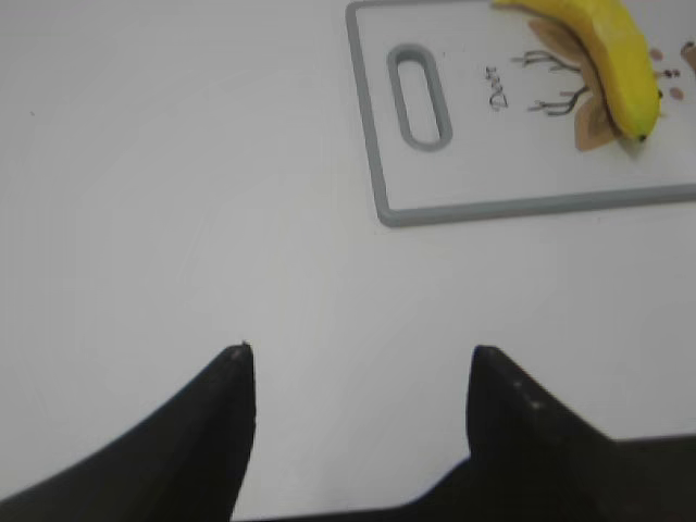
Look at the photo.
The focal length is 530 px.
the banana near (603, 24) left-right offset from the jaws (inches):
8 to the right
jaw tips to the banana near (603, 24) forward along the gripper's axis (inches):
14
